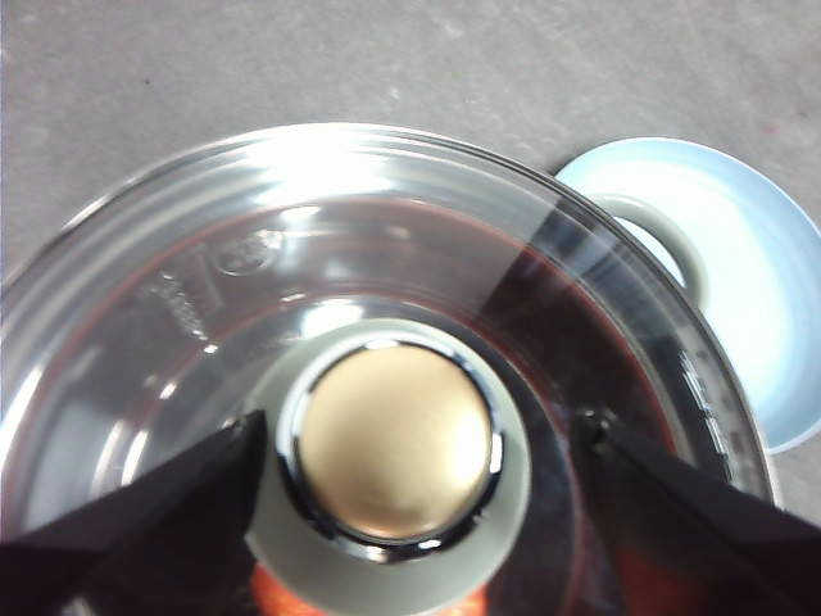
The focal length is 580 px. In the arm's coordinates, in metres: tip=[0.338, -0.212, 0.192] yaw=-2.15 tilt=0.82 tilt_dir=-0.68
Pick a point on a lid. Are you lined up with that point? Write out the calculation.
Lid: at (249, 275)
Going straight down, the gripper lands at: (420, 426)
Gap right in the picture ≈ -0.055 m
Gap up in the picture ≈ 0.070 m
Picture right, in the arm's axes = (cos(yaw), sin(yaw)) = (cos(-2.15), sin(-2.15)) = (-0.547, -0.837)
Picture up, in the arm's axes = (-sin(yaw), cos(yaw)) = (0.837, -0.547)
Move = gap right × picture right + gap up × picture up = -0.055 × (-0.547, -0.837) + 0.070 × (0.837, -0.547) = (0.089, 0.008) m
Target = tip + move = (0.338, -0.212) + (0.089, 0.008) = (0.427, -0.204) m
Length of the move = √(0.089² + 0.008²) = 0.089 m
Lined up (within 0.02 m)? 0.089 ≥ 0.02, so no
